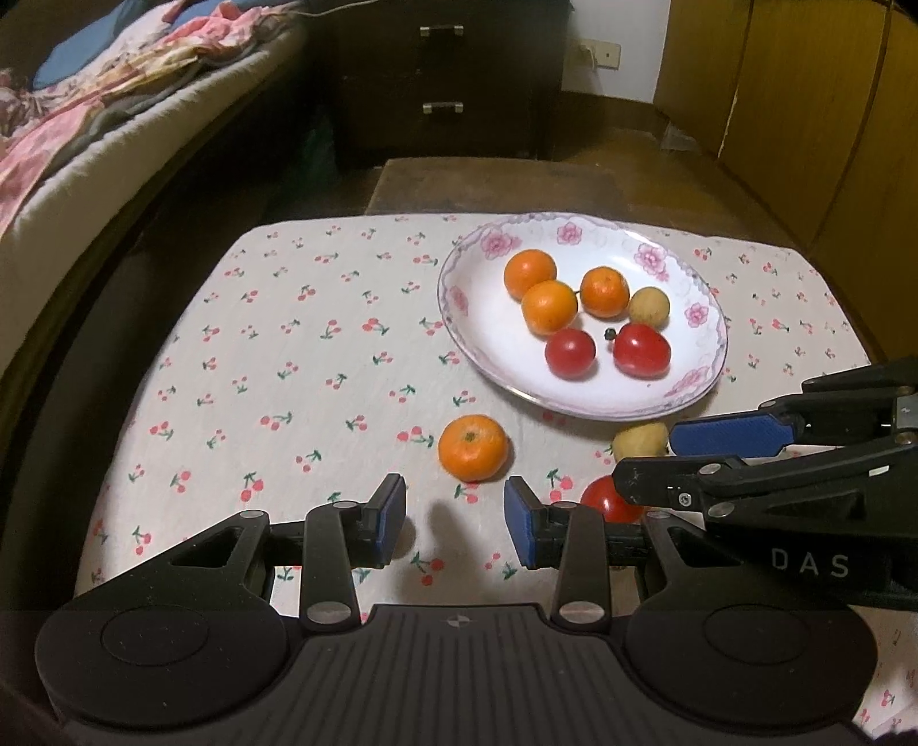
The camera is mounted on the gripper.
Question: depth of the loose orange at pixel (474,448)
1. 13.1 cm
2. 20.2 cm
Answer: 2

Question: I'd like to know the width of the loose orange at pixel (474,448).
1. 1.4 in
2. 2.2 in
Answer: 1

